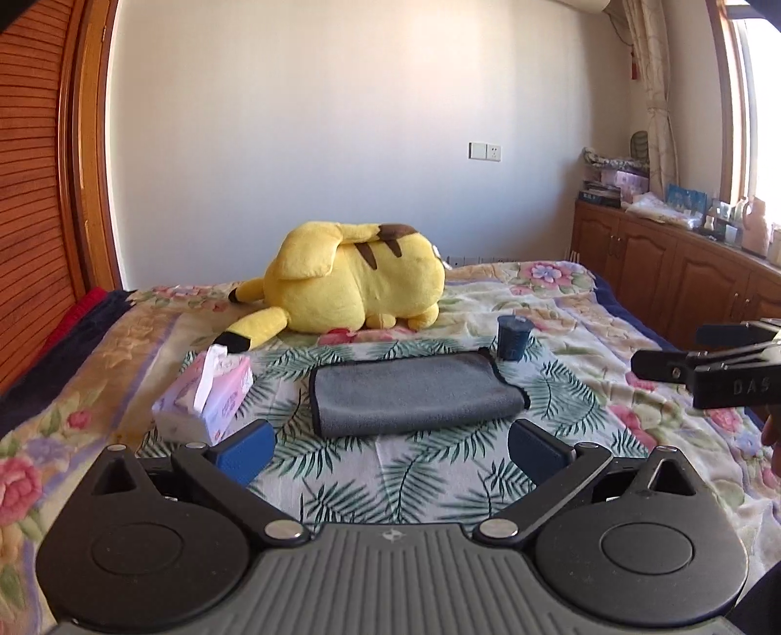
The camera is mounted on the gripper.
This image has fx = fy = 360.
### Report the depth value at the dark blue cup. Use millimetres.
Roughly 600 mm

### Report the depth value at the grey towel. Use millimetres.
Roughly 522 mm

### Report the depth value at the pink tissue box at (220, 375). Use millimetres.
Roughly 453 mm

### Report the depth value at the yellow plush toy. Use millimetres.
Roughly 697 mm

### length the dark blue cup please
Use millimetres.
Roughly 79 mm

